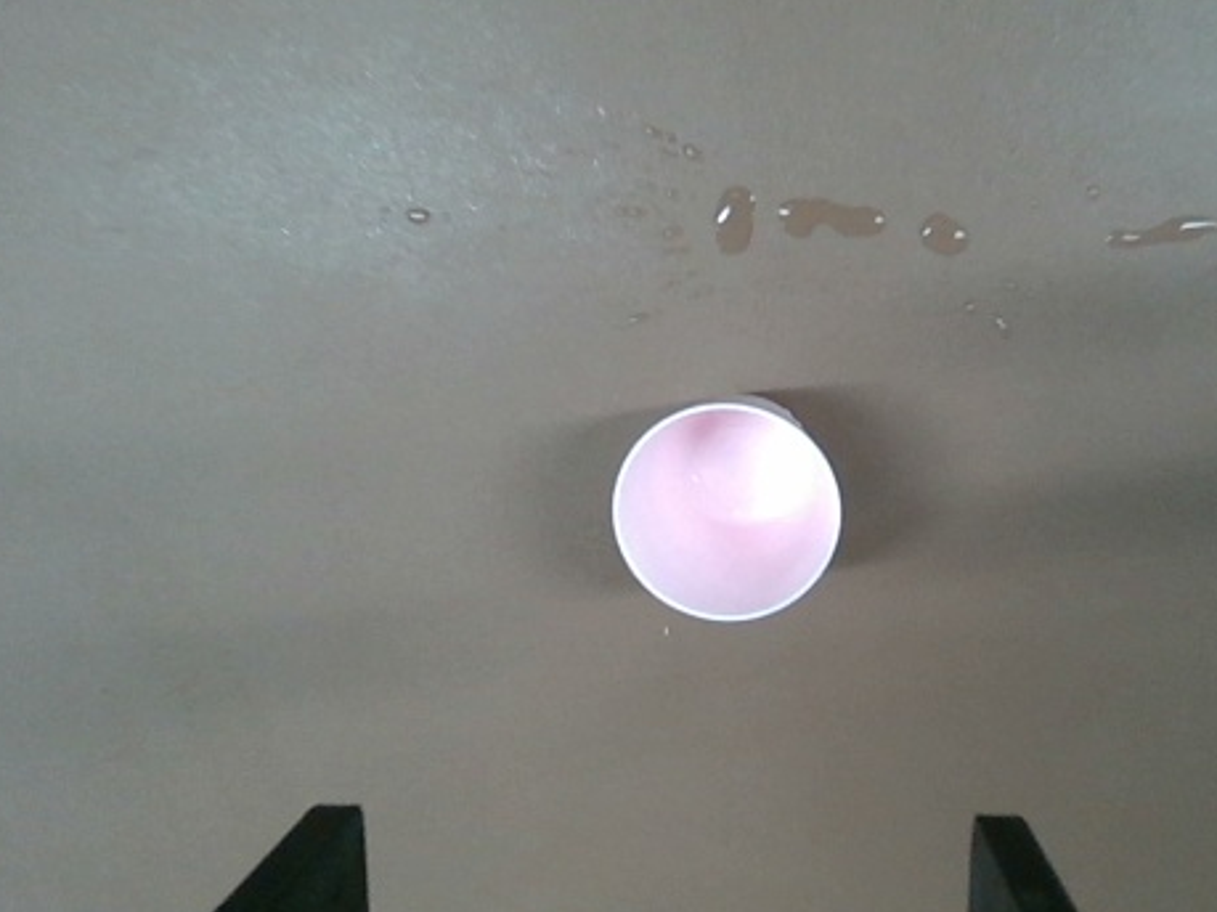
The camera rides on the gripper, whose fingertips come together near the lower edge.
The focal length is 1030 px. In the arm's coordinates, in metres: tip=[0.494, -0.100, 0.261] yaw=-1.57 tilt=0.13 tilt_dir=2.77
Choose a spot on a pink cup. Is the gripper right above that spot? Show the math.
Pink cup: pixel (730, 513)
Where the gripper would land: (740, 498)
Offset right in the image ≈ -0.004 m
Offset up in the image ≈ -0.007 m
Image right, in the arm's axes = (cos(yaw), sin(yaw)) = (cos(-1.57), sin(-1.57)) = (0.001, -1.000)
Image up, in the arm's axes = (-sin(yaw), cos(yaw)) = (1.000, 0.001)
Move = offset right × image right + offset up × image up = -0.004 × (0.001, -1.000) + (-0.007) × (1.000, 0.001) = (-0.007, 0.004) m
Target = tip + move = (0.494, -0.100) + (-0.007, 0.004) = (0.487, -0.096) m
Distance to move = √((-0.007)² + 0.004²) = 0.008 m
Lined up (within 0.02 m)? 0.008 < 0.02, so yes
